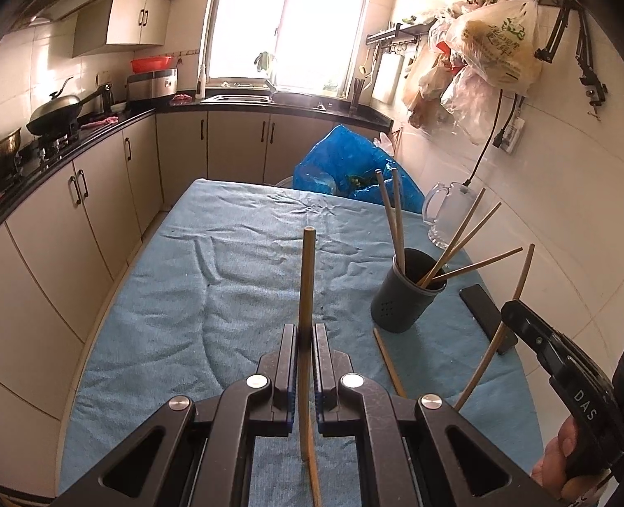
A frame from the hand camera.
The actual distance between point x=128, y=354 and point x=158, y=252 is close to 18.9 cm.
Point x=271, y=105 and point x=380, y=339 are 136.7 cm apart.
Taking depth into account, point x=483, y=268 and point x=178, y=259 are 76.7 cm apart.
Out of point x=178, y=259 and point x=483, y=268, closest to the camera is point x=178, y=259.
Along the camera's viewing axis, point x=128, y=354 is 23.2 cm out.
